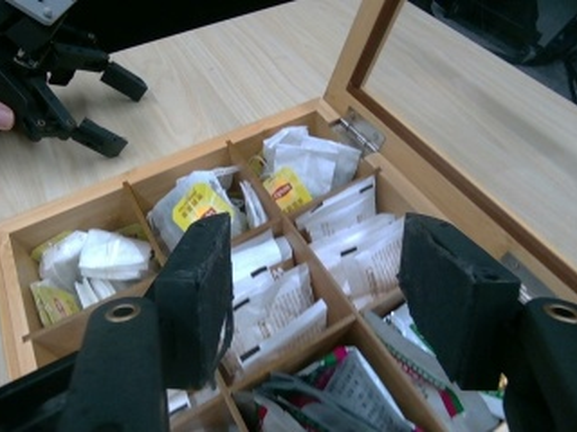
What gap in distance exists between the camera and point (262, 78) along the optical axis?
0.425 m

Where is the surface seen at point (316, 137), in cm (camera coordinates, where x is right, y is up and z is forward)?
(2.0, 5.7, 28.5)

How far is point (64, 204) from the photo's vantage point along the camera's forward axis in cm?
22.6

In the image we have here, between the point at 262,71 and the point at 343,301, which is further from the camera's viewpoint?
the point at 262,71

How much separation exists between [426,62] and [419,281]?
20.6 centimetres

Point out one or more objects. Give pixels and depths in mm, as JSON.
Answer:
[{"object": "white paper tea sachets", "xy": [298, 297], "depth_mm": 210}, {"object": "thin wooden dividers", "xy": [285, 240], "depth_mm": 229}]

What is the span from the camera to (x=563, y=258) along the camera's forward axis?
0.189 metres

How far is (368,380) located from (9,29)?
13.21 inches

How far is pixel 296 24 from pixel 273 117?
28.1 cm

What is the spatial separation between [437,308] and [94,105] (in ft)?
1.342

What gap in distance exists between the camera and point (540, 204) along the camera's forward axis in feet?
0.656

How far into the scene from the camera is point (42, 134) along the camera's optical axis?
298 millimetres

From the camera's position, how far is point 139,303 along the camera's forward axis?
0.229 ft

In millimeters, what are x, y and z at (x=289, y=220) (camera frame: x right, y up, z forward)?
(0, -3, 222)

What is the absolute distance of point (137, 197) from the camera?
0.802 feet

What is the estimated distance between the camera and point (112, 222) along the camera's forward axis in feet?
0.811

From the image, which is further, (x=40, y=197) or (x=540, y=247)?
(x=40, y=197)

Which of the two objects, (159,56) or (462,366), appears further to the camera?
(159,56)
